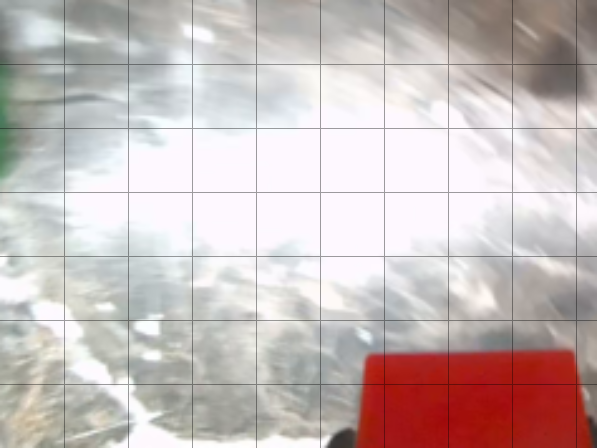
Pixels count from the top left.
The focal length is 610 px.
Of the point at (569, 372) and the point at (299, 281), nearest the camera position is the point at (569, 372).
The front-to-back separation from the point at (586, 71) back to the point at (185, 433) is 0.10m.
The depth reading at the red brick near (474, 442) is 0.08m.
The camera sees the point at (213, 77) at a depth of 0.17m.
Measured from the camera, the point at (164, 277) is 0.20m away.
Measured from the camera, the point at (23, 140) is 0.19m away.
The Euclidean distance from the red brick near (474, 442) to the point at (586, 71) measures 0.09m.
